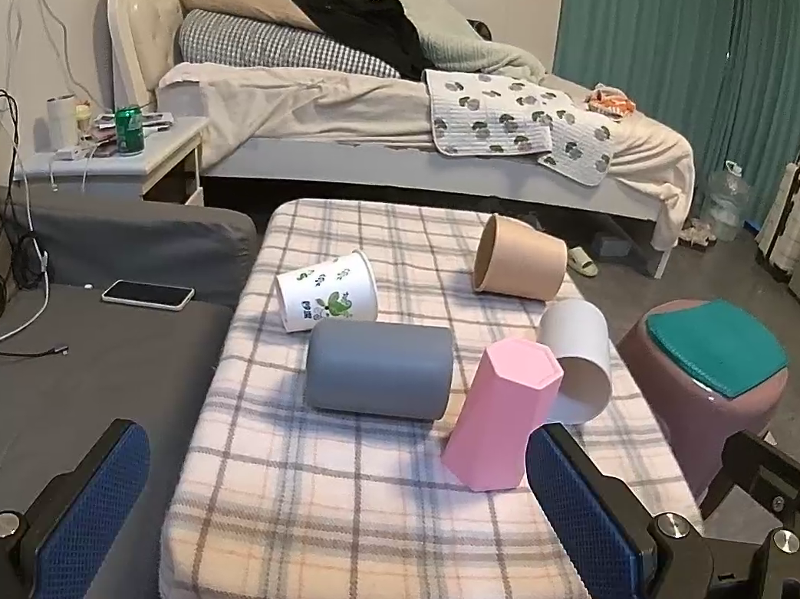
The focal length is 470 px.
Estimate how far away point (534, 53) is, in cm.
259.5
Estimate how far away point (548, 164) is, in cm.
143.0
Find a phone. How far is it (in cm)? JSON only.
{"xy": [146, 294], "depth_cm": 80.8}
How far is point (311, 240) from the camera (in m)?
0.604
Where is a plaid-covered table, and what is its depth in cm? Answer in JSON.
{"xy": [353, 520], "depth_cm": 27.8}
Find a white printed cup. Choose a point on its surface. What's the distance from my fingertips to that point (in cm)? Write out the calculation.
Where the fingertips would meet: at (334, 417), depth ≈ 13.1 cm
White printed cup: at (326, 290), depth ≈ 41.3 cm
Ahead = object depth − fingertip depth = 41.3 − 13.1 = 28.2 cm
Right of the fingertips ≈ -0.8 cm
Down from the fingertips ≈ -3.8 cm
Distance = √(ahead² + right² + down²) = √(28.2² + (-0.8)² + (-3.8)²) = 28.5 cm
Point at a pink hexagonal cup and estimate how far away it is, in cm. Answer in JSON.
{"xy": [498, 417], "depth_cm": 27.2}
